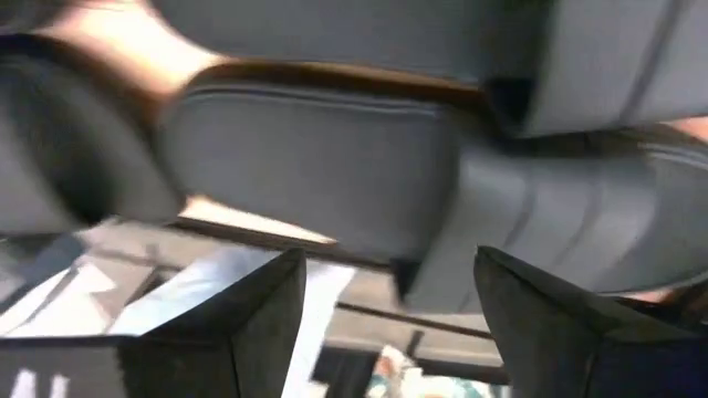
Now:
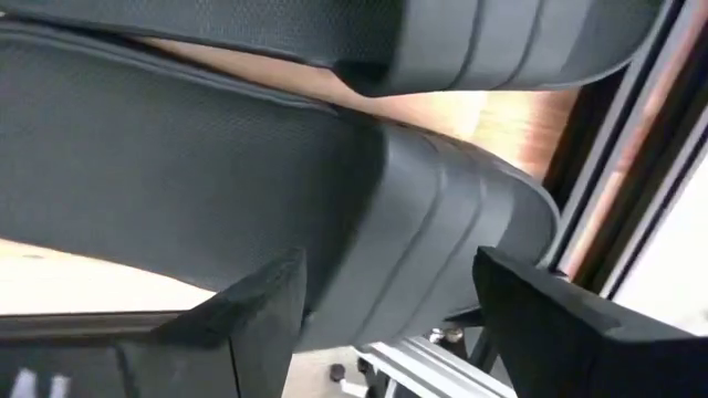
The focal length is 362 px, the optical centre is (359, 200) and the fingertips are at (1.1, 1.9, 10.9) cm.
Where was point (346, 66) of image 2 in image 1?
[491, 86]
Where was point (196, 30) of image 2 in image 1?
[358, 57]
